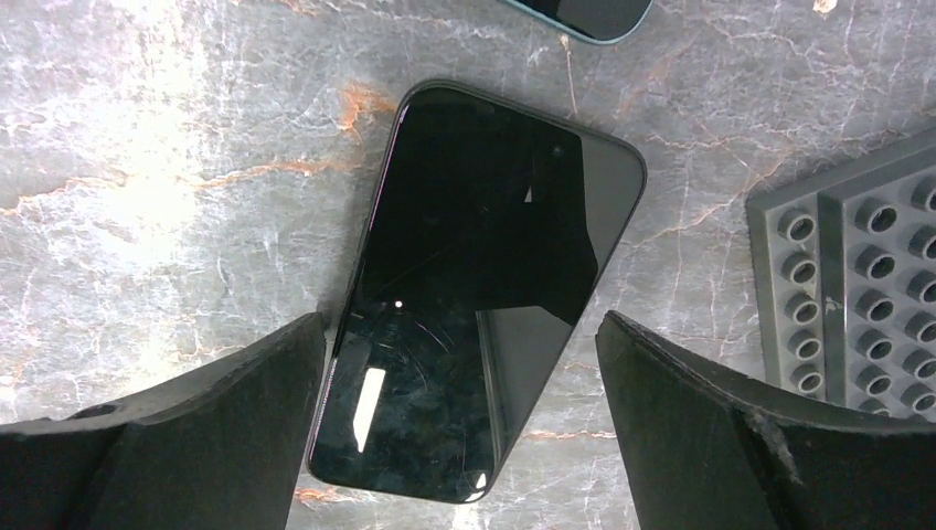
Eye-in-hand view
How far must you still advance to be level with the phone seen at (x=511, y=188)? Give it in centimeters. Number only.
1.9
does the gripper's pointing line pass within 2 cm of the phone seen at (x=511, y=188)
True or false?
False
